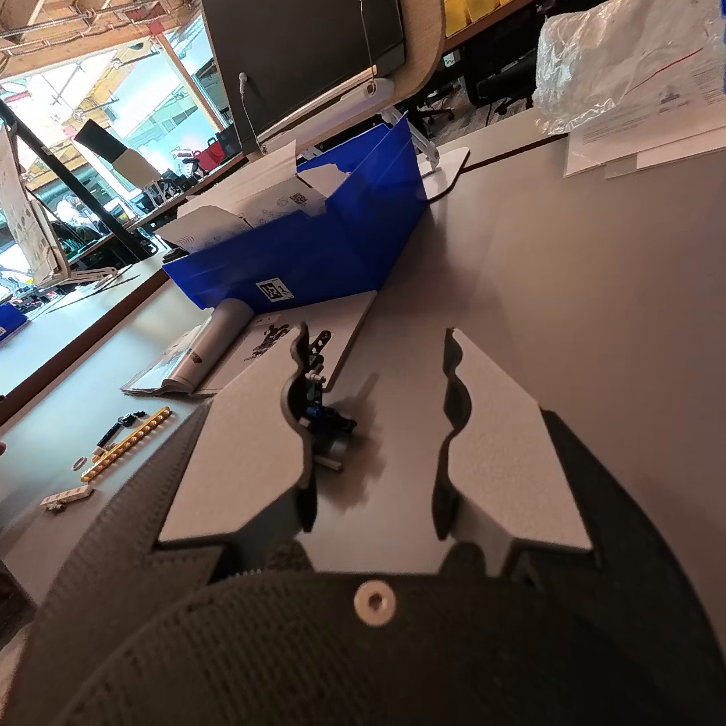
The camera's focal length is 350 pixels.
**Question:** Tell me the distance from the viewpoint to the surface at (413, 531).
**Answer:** about 173 millimeters

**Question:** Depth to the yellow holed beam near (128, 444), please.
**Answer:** about 381 millimeters

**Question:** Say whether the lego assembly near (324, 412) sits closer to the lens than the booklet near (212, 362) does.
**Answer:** yes

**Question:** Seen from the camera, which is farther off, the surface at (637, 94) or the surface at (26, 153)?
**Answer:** the surface at (26, 153)

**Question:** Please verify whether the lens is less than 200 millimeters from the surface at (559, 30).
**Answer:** no

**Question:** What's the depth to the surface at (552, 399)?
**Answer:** about 184 millimeters

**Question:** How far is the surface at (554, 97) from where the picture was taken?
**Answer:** about 385 millimeters

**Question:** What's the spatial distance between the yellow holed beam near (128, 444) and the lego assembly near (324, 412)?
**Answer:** about 274 millimeters

